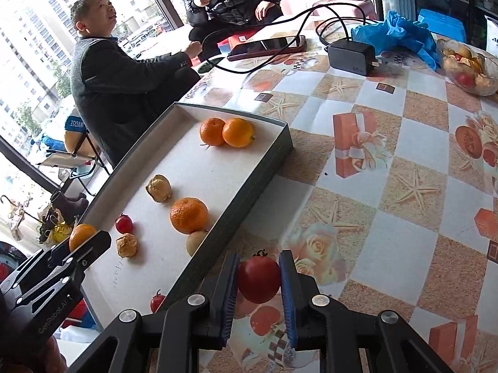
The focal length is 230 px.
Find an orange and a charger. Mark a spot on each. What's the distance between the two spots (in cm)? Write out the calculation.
Orange: at (188, 215), depth ~ 19.8 cm
Charger: at (353, 56), depth ~ 25.3 cm
Difference across the image ~ 29.2 cm
Depth difference = 25.3 - 19.8 = 5.5 cm
Straight-line distance = sqrt(difference across the image**2 + depth difference**2) = sqrt(29.2**2 + 5.5**2) = 29.7 cm
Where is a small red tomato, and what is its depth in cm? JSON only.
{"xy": [123, 224], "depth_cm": 23.7}
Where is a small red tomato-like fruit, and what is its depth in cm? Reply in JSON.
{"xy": [258, 275], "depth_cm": 10.1}
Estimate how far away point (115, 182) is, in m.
0.280
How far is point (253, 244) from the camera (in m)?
0.200
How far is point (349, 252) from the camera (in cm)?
16.9
